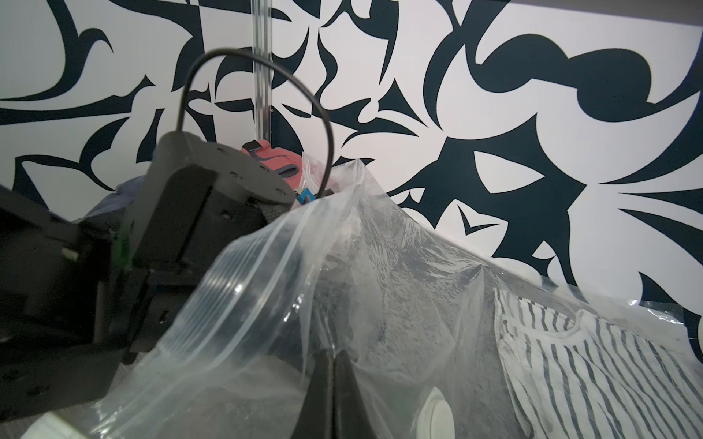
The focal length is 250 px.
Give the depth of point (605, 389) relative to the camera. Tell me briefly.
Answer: Looking through the camera, point (605, 389) is about 11.8 inches away.
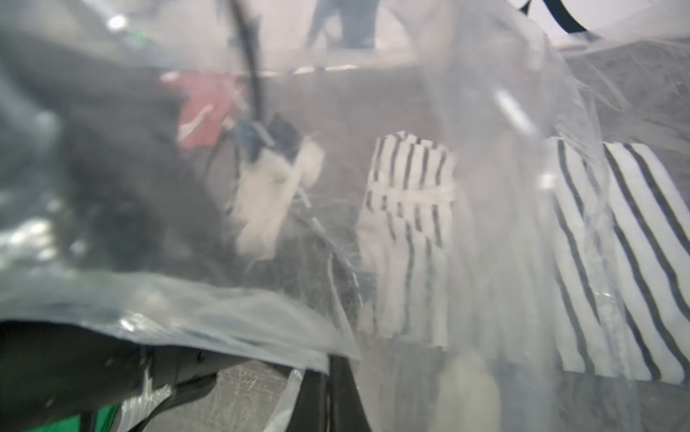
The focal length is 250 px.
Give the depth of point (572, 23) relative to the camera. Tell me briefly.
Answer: Looking through the camera, point (572, 23) is about 13.4 inches away.
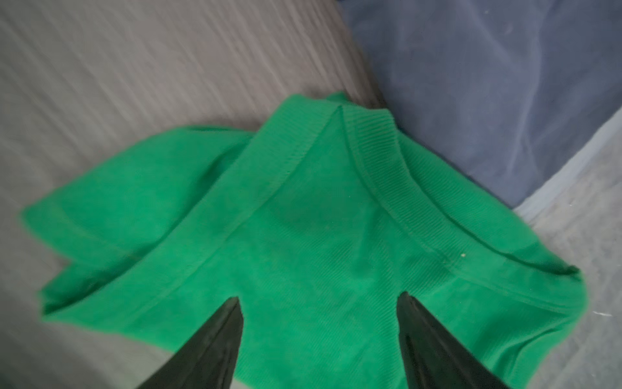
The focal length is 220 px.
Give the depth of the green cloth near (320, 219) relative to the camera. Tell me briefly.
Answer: Looking through the camera, the green cloth near (320, 219) is about 5.1 inches away.
